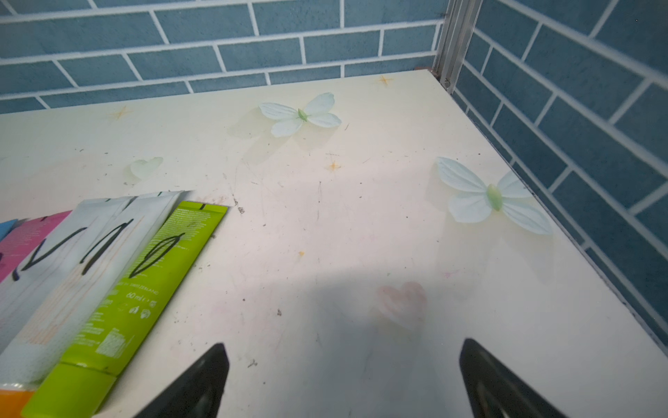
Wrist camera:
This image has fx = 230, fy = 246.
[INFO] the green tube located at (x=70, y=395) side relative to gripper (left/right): Left.
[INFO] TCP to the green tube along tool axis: 0.7 cm.
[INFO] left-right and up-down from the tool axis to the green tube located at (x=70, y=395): Left by 14.1 cm, then down by 4.7 cm.
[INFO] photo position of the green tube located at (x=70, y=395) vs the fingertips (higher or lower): Lower.
